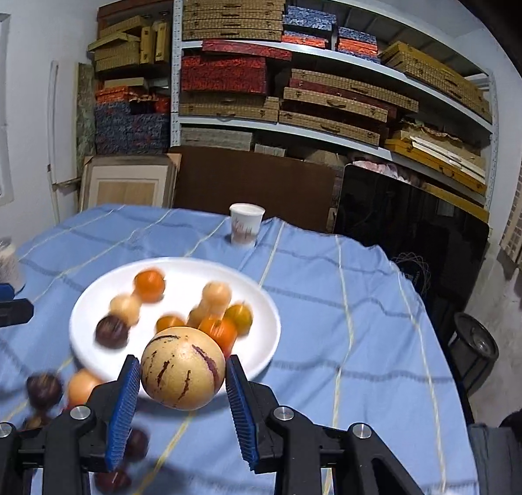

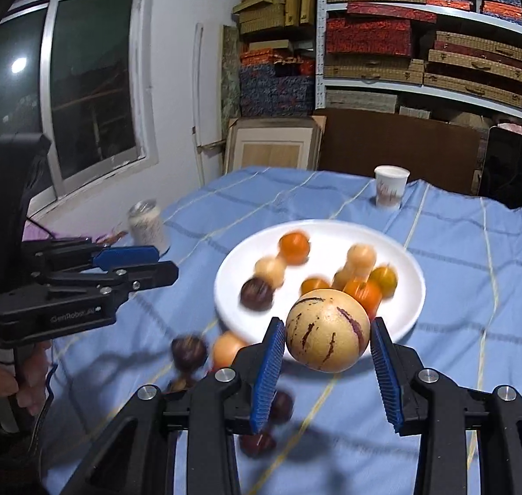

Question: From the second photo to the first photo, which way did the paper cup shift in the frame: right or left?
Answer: left

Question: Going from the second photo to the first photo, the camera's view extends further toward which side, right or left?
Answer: right

